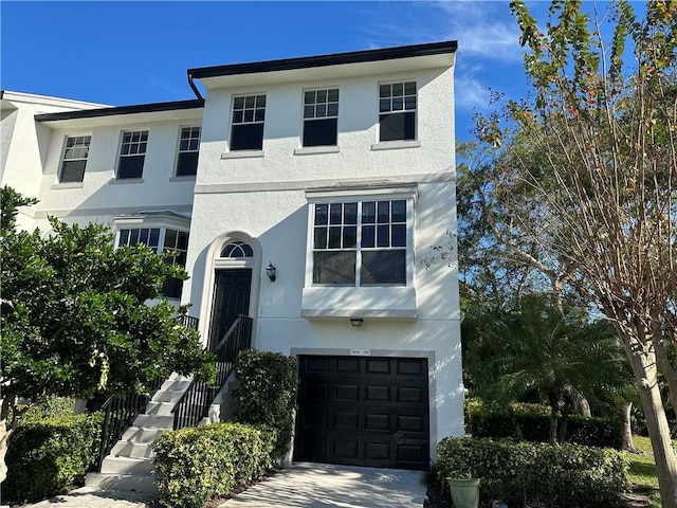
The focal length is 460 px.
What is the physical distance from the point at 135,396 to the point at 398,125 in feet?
28.1

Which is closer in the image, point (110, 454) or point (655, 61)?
point (655, 61)

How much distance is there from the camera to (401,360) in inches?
402

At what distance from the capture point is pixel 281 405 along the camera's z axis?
9.18 metres

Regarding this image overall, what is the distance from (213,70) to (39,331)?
9.16 m

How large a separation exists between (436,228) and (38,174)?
39.7ft

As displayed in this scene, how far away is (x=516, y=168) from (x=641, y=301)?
22.2 ft

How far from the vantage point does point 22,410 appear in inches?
239

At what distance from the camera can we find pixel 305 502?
23.5 feet

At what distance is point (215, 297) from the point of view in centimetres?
1145

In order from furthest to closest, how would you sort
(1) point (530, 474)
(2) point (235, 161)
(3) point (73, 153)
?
(3) point (73, 153)
(2) point (235, 161)
(1) point (530, 474)

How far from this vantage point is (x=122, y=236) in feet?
41.5

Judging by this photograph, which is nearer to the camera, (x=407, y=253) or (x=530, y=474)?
(x=530, y=474)

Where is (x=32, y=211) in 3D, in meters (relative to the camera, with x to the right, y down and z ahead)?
(-9.16, -1.28, 13.77)

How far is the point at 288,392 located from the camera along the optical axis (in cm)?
939

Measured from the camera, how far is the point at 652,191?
791 centimetres

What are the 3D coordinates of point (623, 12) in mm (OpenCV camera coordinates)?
(4041, -3426, 6527)

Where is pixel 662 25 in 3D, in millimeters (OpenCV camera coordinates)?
(4442, -3123, 6309)

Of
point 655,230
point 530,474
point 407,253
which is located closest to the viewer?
point 655,230

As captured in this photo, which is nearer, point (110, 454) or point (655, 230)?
point (655, 230)

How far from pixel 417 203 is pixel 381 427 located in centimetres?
509

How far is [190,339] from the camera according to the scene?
6637mm

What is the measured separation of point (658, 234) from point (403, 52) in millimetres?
7494
